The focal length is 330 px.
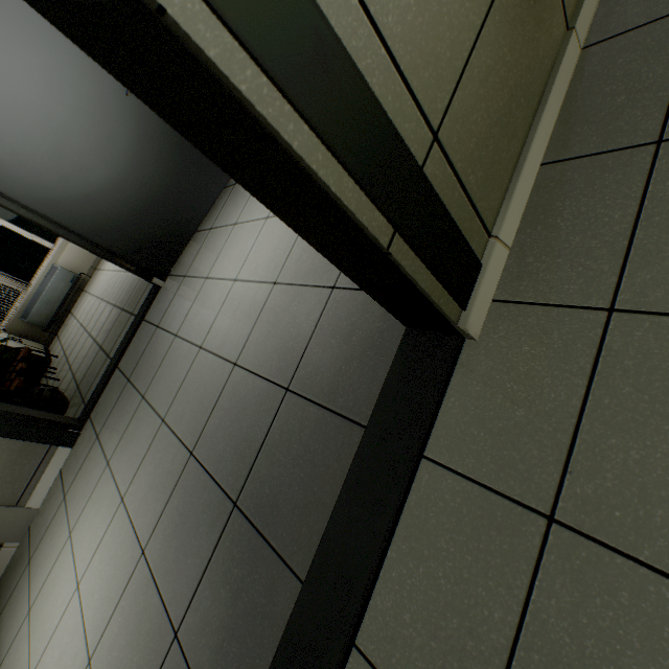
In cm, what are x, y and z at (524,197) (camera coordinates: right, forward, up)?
(60, 105, 43)

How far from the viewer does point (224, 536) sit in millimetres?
1321

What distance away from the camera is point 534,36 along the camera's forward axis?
974 millimetres

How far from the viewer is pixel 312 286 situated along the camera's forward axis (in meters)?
1.64

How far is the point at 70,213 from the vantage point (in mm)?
2686

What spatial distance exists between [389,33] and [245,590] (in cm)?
157

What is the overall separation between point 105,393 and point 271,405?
8.06 feet

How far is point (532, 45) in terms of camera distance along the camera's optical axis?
97 centimetres

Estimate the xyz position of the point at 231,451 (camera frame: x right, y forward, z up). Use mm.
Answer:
(-467, 1518, -529)

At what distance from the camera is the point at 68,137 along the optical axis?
8.25ft

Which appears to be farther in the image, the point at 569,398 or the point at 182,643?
the point at 182,643

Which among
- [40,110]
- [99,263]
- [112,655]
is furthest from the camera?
[99,263]

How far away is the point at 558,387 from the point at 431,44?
31.7 inches

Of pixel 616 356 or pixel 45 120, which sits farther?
pixel 45 120

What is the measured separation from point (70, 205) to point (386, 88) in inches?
120

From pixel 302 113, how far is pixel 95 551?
2.54 meters

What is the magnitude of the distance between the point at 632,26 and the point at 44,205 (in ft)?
11.6

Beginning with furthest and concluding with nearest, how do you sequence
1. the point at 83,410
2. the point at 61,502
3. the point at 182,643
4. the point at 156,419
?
the point at 83,410 → the point at 61,502 → the point at 156,419 → the point at 182,643

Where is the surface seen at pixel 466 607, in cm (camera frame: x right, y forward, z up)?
(29, 74, -61)

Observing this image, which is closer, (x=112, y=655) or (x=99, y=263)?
(x=112, y=655)

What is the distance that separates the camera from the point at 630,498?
2.13ft

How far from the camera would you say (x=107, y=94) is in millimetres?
2537

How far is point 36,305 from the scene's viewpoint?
6.38 m
